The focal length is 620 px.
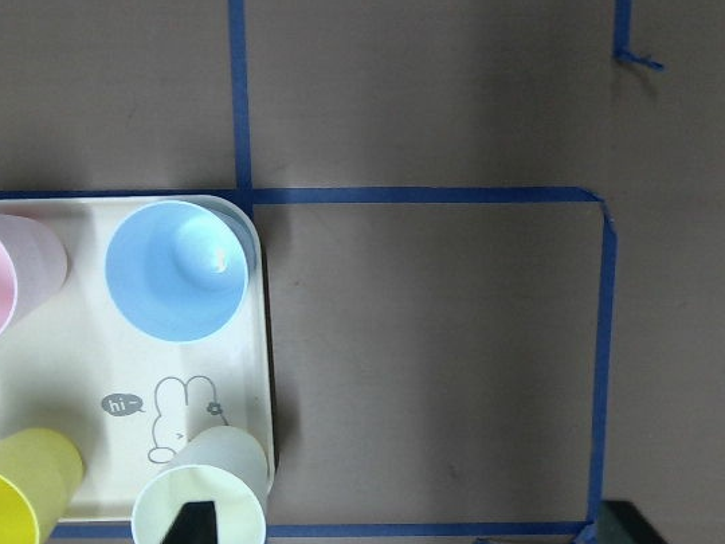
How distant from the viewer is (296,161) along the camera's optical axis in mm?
407

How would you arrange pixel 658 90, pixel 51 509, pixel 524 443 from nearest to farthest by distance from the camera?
pixel 51 509
pixel 658 90
pixel 524 443

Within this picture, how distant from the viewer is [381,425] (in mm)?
435

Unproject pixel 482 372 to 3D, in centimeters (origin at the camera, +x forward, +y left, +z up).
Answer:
(42.9, -8.3, -7.0)

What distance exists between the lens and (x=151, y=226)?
0.368 meters

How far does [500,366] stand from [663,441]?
0.430 feet

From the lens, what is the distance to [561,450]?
43.8 cm

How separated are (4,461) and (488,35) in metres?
0.391

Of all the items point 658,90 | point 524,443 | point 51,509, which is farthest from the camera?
point 524,443

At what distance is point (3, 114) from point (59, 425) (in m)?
0.211

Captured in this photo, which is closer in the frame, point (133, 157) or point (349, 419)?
point (133, 157)

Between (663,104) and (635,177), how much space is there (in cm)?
4.9

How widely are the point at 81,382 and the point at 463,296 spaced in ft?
0.885

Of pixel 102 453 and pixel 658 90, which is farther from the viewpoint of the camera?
pixel 102 453

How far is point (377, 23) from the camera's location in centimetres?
39.3

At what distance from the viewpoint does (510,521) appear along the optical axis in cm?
44.7

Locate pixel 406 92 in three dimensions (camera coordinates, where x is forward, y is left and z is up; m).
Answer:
(0.399, -0.028, 0.114)

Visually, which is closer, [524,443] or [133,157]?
[133,157]

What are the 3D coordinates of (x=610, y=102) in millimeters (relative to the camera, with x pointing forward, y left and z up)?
(401, -158, 108)

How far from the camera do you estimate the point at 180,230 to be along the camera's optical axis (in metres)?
0.410

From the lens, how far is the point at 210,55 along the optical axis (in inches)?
15.57

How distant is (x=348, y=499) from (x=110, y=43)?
0.343 meters

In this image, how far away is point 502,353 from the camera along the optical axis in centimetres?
42.7
